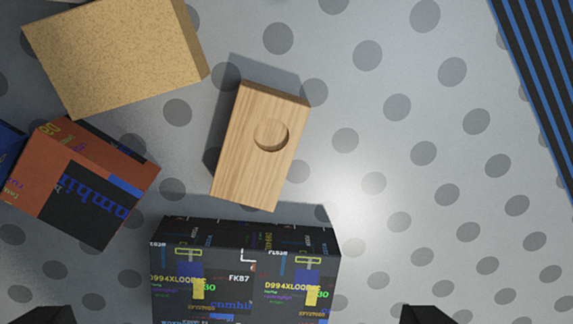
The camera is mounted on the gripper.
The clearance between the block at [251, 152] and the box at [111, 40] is 2 cm.
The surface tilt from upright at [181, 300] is 90 deg.
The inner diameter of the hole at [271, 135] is 2 cm.
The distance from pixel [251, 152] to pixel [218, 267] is 8 cm.
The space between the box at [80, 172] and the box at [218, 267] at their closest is 2 cm.
